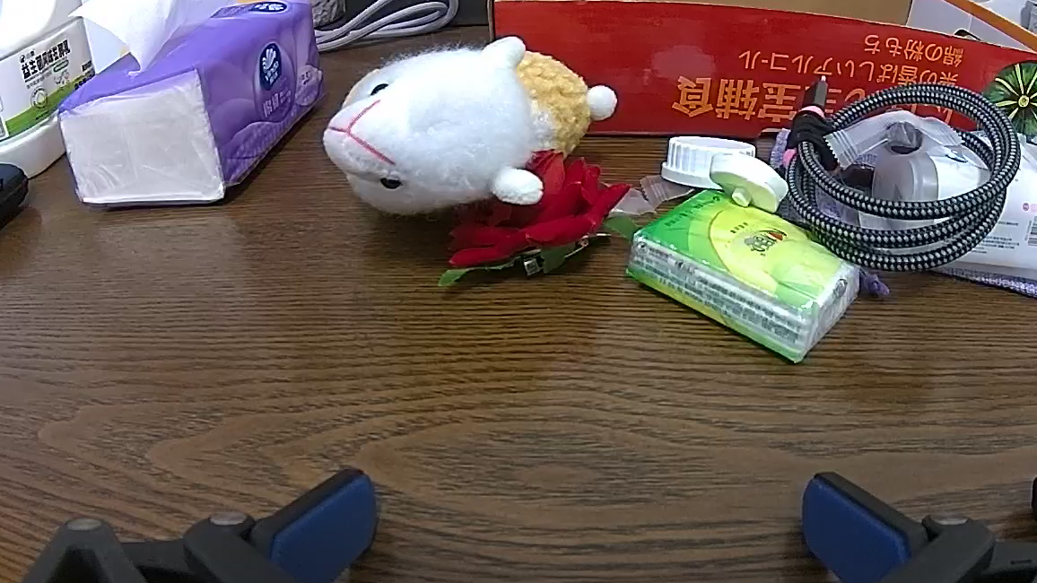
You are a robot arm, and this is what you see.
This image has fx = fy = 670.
Determine whether the red cardboard box @ (x=712, y=45) must move left or right to become horizontally centred in the image.
=> left
Moving the green tissue pack @ (x=737, y=264) toward the red cardboard box @ (x=712, y=45): up or down, as seen in the picture?
=> up
In the wrist camera's frame, what's the left/right, up/down and forward/back translation from the green tissue pack @ (x=737, y=264) to the red fabric flower @ (x=493, y=231)?
=> left by 7.6 cm, then up by 1.2 cm, then forward by 1.6 cm
Quick check: is the green tissue pack @ (x=737, y=264) too wide for fingers that open to 10 cm?
=> no
hey, quick one: if someone slid the red cardboard box @ (x=712, y=45) over to the green tissue pack @ (x=737, y=264), would it be getting closer to the camera or farther from it?
=> closer
